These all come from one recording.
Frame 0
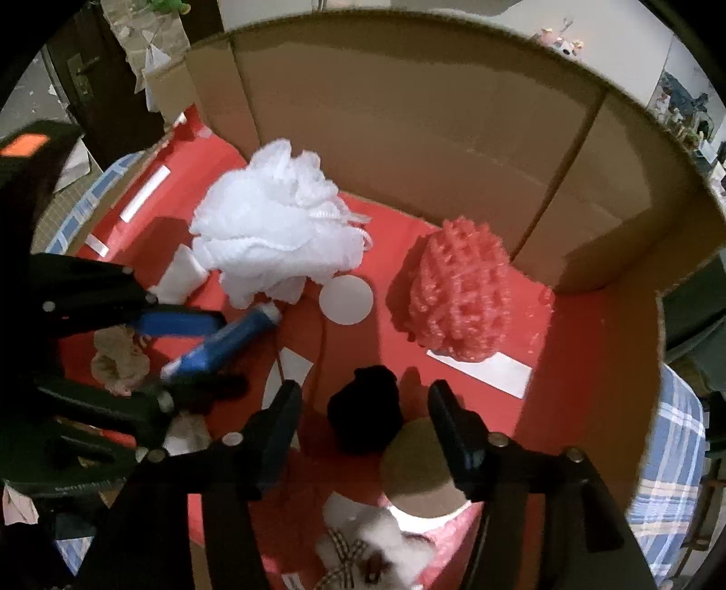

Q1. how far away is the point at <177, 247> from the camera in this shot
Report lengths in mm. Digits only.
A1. 181

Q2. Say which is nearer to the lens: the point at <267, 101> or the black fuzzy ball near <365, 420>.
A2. black fuzzy ball near <365, 420>

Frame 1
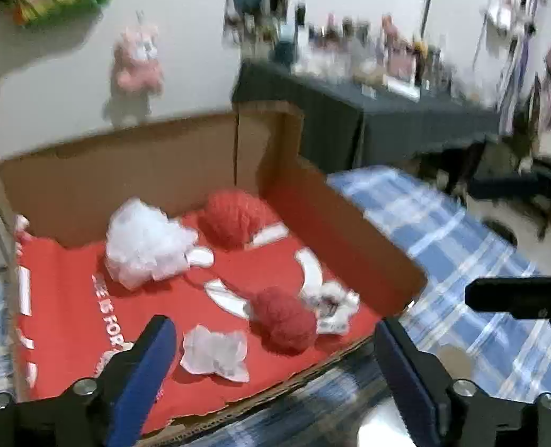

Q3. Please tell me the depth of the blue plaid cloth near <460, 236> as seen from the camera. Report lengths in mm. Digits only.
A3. 459

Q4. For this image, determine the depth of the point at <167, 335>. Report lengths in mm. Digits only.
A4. 108

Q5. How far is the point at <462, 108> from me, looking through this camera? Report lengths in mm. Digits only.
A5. 1157

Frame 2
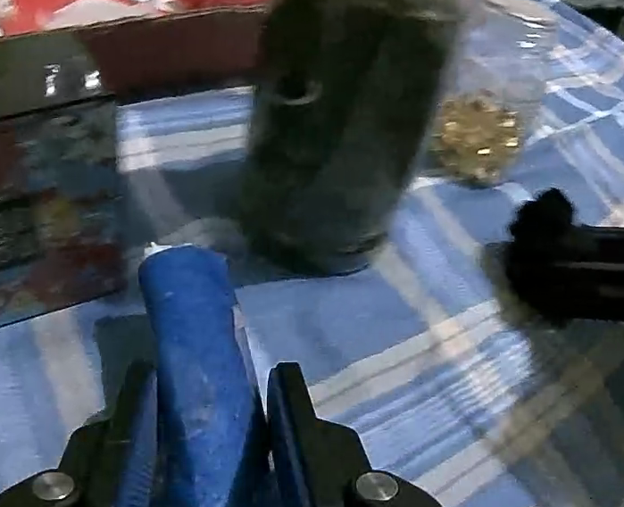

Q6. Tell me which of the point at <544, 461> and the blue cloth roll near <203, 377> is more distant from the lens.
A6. point at <544, 461>

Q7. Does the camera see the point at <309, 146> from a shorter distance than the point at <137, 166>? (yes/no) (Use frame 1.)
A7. No

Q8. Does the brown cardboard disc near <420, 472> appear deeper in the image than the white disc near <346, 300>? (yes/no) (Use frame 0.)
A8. No

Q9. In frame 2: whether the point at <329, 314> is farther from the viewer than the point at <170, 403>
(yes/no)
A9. Yes

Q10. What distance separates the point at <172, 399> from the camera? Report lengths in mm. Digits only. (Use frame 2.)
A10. 108

